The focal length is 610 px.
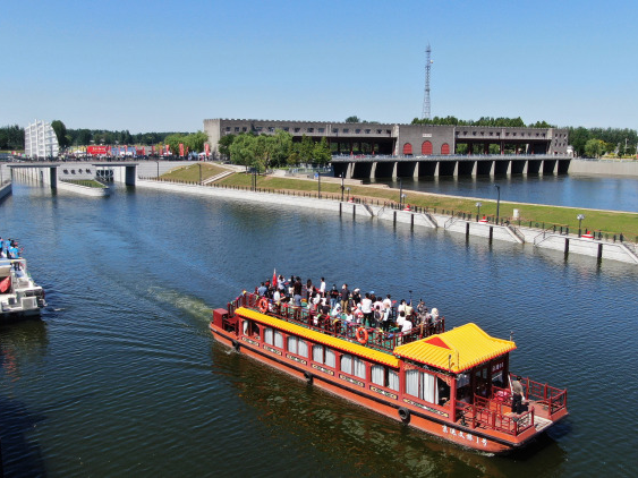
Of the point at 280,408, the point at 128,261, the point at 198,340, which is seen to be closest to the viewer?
the point at 280,408

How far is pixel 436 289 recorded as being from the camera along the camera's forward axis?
44843 mm

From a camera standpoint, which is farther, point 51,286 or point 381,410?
point 51,286

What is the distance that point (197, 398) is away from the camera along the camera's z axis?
89.3ft

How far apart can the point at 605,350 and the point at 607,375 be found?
348cm

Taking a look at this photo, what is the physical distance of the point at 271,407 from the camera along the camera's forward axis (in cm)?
2655

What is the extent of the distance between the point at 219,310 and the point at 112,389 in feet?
26.4

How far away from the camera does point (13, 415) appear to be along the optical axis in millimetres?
25189

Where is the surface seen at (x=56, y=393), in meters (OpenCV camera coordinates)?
(-11.61, 6.84, 27.34)

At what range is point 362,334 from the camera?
26.1 m

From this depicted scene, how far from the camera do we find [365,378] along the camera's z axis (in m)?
25.5

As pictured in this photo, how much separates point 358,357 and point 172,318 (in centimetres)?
1574

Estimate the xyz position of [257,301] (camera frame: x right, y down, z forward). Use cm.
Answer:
(-318, 329, 3199)

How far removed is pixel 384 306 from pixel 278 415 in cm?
669

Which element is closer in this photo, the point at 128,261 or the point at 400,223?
the point at 128,261

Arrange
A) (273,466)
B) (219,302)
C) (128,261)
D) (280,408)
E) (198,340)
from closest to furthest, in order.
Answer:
(273,466)
(280,408)
(198,340)
(219,302)
(128,261)

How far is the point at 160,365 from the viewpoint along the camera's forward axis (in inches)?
1202

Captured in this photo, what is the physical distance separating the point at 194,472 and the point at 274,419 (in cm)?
469

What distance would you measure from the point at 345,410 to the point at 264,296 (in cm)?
852

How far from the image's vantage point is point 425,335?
25.9 meters

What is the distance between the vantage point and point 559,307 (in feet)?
132

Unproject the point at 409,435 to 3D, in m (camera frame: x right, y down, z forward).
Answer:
(3.54, 7.67, 23.76)

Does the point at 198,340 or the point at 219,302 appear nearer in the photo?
the point at 198,340
